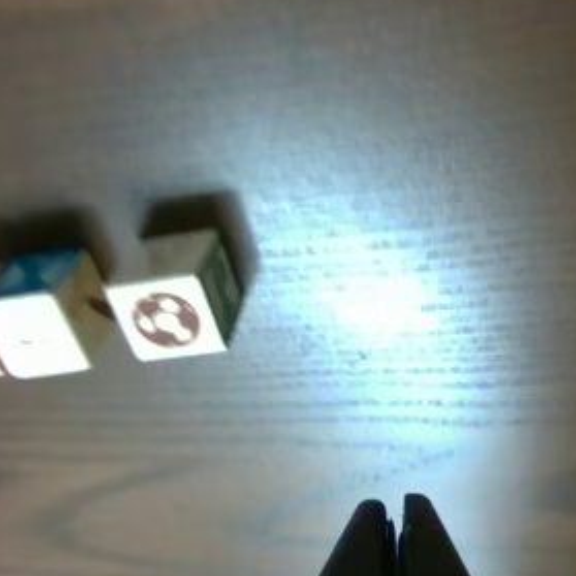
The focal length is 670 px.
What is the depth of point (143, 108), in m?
0.20
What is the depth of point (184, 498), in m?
0.30
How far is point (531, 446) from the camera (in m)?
0.27
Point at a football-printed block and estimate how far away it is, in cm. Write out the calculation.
Location: (174, 300)
Edge pixels: (113, 307), (239, 286)
Size in pixels = sqrt((239 - 113)^2 + (307 - 286)^2) = 128 px
True size: about 4.1 cm
Distance from the camera = focal length * true size / size in pixels = 670 * 4.1 / 128 = 21.5 cm
